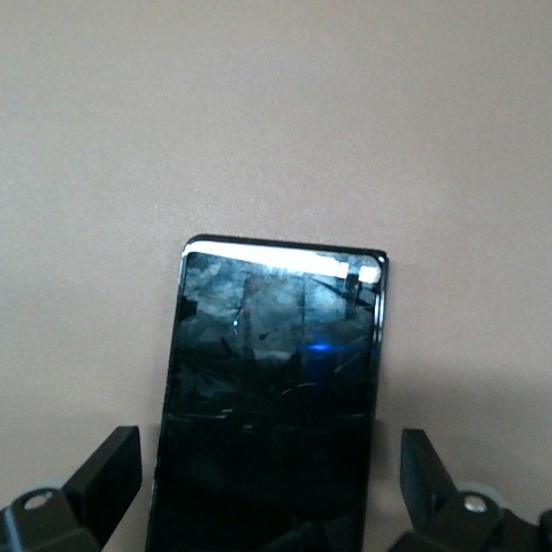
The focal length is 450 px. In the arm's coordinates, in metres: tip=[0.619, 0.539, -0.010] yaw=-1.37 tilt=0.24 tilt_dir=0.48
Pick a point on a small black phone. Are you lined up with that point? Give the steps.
Small black phone: at (269, 407)
Spot straight below the gripper: (274, 439)
Offset right in the image ≈ 0.000 m
Offset up in the image ≈ 0.014 m
Image right, in the arm's axes = (cos(yaw), sin(yaw)) = (cos(-1.37), sin(-1.37)) = (0.199, -0.980)
Image up, in the arm's axes = (-sin(yaw), cos(yaw)) = (0.980, 0.199)
Move = offset right · image right + offset up · image up = 0.000 · (0.199, -0.980) + 0.014 · (0.980, 0.199) = (0.014, 0.003) m
New position = tip + move = (0.619, 0.539) + (0.014, 0.003) = (0.633, 0.542) m
Distance to move = √(0.014² + 0.003²) = 0.014 m
Lined up (within 0.02 m)? 0.014 < 0.02, so yes
